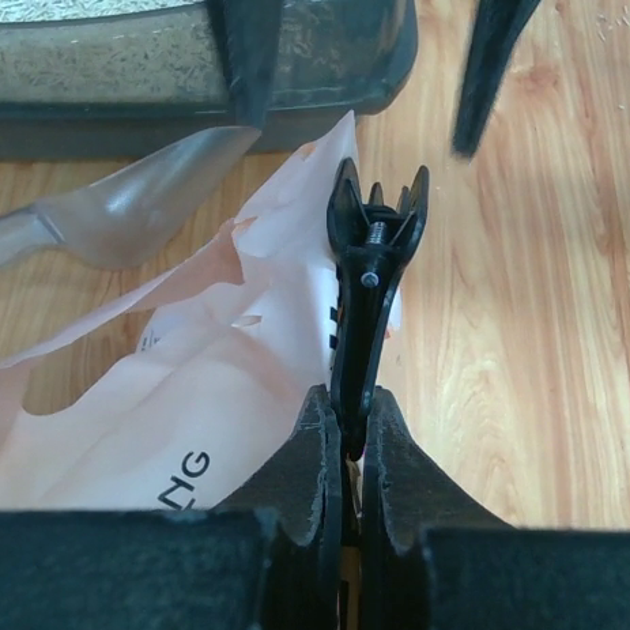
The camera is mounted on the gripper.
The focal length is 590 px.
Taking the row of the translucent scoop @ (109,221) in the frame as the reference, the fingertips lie below it.
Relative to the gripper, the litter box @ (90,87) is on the left.
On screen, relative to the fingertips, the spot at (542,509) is lower.
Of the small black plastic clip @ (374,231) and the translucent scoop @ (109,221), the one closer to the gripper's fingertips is the small black plastic clip.
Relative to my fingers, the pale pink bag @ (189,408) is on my left.
